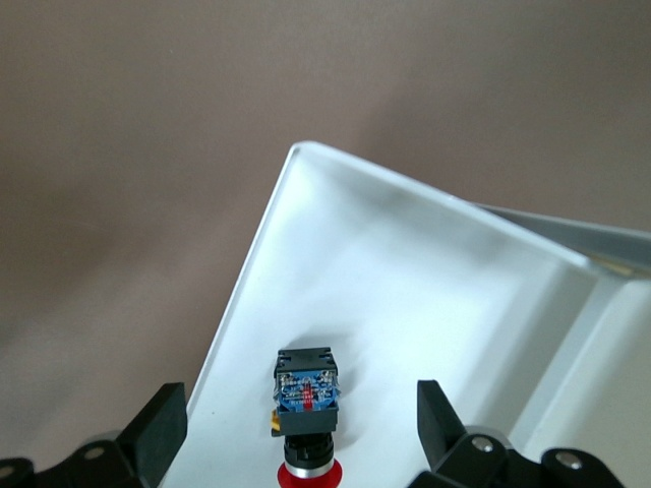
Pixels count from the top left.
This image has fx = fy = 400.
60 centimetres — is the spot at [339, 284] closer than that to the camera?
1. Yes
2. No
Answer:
1
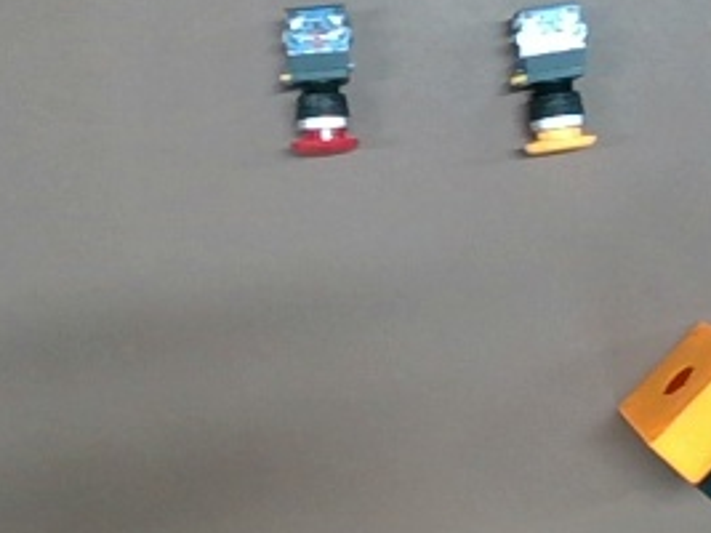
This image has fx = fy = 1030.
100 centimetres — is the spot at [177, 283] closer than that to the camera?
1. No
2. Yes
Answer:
2
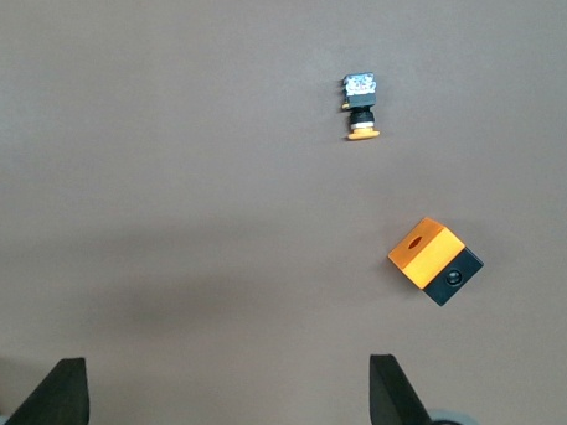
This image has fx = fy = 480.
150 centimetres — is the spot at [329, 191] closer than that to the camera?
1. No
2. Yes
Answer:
2
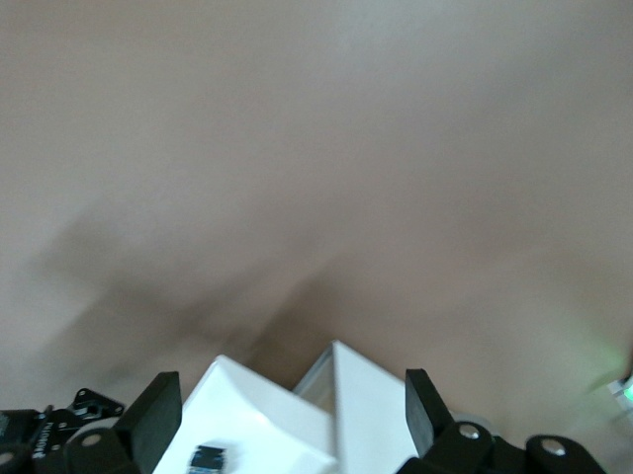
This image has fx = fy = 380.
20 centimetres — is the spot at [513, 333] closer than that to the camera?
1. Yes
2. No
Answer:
2
